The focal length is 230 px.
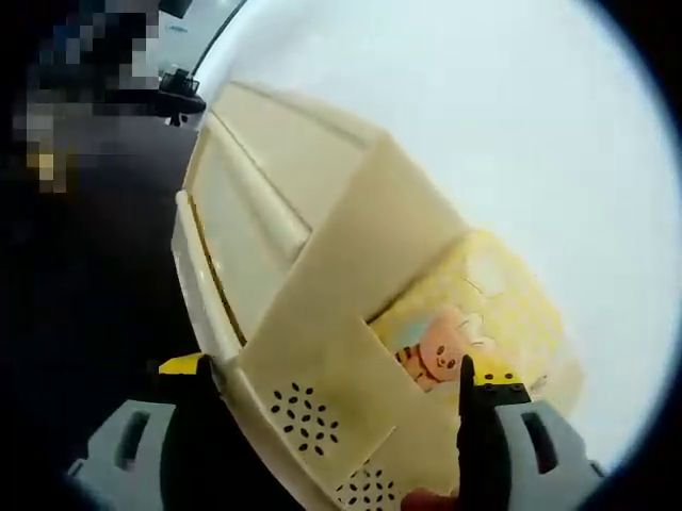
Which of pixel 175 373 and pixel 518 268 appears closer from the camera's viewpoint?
pixel 175 373

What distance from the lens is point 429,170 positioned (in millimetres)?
254

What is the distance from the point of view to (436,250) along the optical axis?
13.3 centimetres

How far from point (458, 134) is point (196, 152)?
281mm

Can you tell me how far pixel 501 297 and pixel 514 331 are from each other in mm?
26

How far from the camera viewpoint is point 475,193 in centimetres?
22.2

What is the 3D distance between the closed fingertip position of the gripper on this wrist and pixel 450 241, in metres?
0.093

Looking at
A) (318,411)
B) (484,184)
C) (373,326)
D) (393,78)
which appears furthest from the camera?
(393,78)

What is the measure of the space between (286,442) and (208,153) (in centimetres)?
14.5

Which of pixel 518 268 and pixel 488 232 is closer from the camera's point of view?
pixel 518 268

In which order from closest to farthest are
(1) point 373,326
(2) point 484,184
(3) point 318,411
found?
(3) point 318,411
(1) point 373,326
(2) point 484,184

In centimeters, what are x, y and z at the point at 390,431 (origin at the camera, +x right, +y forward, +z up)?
(3.2, 10.7, -11.0)

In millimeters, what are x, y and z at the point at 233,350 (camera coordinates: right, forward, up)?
(-41, 77, -38)

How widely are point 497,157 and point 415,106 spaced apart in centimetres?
13.5

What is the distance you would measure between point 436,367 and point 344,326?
0.070 m

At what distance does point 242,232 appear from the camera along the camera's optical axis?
7.3 cm

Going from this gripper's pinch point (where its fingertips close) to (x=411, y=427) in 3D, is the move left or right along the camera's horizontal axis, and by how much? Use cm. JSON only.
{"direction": "right", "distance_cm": 3.2}

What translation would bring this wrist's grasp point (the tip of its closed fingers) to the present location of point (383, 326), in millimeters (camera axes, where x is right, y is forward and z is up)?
(20, 27, 5)

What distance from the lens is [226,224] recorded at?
0.270ft

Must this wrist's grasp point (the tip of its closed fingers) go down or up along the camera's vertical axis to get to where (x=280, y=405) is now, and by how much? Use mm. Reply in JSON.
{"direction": "down", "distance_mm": 39}

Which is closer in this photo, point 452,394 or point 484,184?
point 452,394

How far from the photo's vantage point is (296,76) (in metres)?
0.404

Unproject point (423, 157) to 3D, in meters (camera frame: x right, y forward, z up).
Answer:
(0.110, 0.258, 0.128)

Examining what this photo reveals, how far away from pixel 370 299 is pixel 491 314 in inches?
3.38

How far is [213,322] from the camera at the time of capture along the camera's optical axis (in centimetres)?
8.3

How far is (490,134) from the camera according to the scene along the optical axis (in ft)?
0.656

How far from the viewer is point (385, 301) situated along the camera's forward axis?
0.144 m
